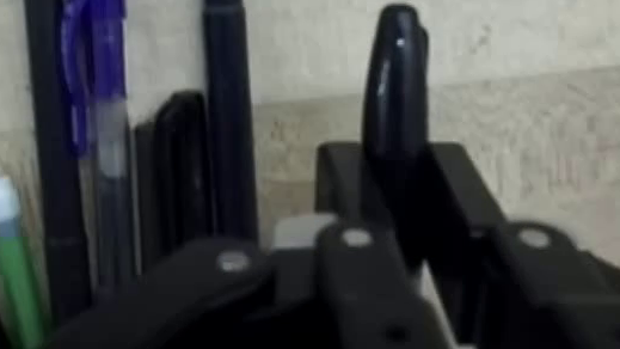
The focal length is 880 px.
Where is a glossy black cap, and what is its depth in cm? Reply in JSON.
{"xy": [394, 84], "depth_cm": 15.5}
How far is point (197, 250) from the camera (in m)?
0.121
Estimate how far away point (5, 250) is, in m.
0.211
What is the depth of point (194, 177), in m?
0.205
